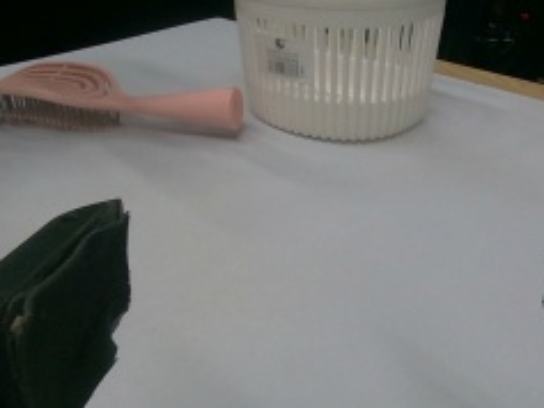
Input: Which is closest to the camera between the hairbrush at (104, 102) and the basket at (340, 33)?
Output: the basket
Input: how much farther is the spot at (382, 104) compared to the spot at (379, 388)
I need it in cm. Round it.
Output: around 16 cm
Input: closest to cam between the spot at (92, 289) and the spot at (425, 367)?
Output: the spot at (92, 289)
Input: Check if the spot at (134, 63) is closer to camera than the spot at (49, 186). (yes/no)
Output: no
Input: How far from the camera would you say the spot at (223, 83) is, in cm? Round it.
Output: around 48 cm
